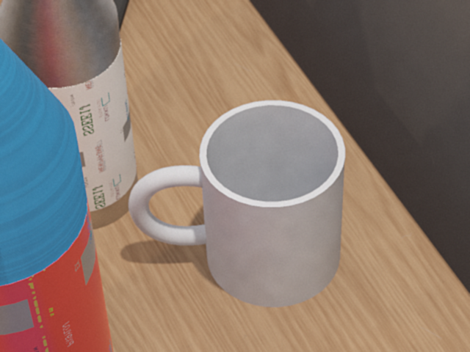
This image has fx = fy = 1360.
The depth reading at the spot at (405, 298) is 68.0 cm.
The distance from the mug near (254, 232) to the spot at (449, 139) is 19.2 cm.
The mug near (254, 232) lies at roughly 63.7 cm from the camera.
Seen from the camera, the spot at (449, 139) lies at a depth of 78.4 cm.
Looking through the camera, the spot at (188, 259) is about 70.1 cm away.
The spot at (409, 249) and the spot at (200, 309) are 11.3 cm apart.
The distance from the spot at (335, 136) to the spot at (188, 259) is 10.8 cm.
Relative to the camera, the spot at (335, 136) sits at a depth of 65.0 cm.
